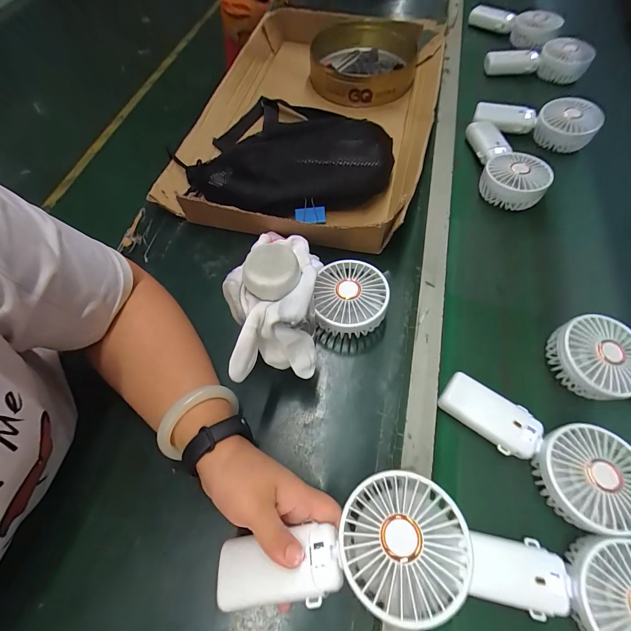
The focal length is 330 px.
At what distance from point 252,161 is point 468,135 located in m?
0.368

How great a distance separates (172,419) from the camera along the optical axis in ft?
0.928

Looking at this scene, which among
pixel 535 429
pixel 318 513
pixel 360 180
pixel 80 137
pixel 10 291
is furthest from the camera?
pixel 80 137

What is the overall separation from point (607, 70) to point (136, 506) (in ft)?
3.658

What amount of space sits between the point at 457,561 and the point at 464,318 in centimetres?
27.0

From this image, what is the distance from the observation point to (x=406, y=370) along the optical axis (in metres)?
0.357

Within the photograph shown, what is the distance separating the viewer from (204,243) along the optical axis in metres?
0.436

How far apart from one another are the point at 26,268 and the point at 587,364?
489mm

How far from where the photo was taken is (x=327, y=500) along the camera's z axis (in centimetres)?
26.5

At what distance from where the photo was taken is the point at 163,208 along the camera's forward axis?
0.439 meters

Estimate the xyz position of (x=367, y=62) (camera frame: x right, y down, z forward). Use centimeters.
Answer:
(8.8, -42.6, 54.8)

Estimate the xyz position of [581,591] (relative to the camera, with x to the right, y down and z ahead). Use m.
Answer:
(0.209, 0.217, 0.256)

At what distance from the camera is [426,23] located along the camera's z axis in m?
0.623

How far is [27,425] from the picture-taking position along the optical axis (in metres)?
0.222

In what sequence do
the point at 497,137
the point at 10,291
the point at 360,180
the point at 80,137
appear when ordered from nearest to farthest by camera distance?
the point at 10,291
the point at 360,180
the point at 497,137
the point at 80,137

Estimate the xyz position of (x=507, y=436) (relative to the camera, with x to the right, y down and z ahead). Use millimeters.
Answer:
(187, 118, 317)

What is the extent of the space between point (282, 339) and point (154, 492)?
0.205 metres

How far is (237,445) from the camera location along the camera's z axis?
10.69 inches

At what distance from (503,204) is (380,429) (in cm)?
37.2

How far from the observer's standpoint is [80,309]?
0.261m

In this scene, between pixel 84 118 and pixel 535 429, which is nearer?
pixel 535 429

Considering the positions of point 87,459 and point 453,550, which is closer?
point 453,550
